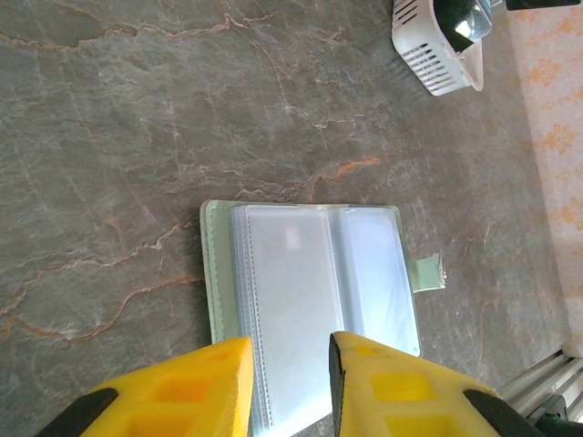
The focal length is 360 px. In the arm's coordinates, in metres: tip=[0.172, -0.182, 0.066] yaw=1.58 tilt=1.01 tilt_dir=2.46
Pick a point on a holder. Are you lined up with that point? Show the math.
Holder: pixel (310, 273)
Going straight down, the gripper lands at: (181, 341)
Offset right in the picture ≈ 0.057 m
Offset up in the picture ≈ 0.028 m
Picture right, in the arm's axes = (cos(yaw), sin(yaw)) = (cos(1.58), sin(1.58)) = (-0.009, 1.000)
Picture up, in the arm's axes = (-sin(yaw), cos(yaw)) = (-1.000, -0.009)
Move = offset right × picture right + offset up × picture up = 0.057 × (-0.009, 1.000) + 0.028 × (-1.000, -0.009) = (-0.029, 0.057) m
Goal = tip + move = (0.172, -0.182) + (-0.029, 0.057) = (0.143, -0.125) m
Distance to move = √((-0.029)² + 0.057²) = 0.064 m
Lined up (within 0.02 m)? 0.064 ≥ 0.02, so no
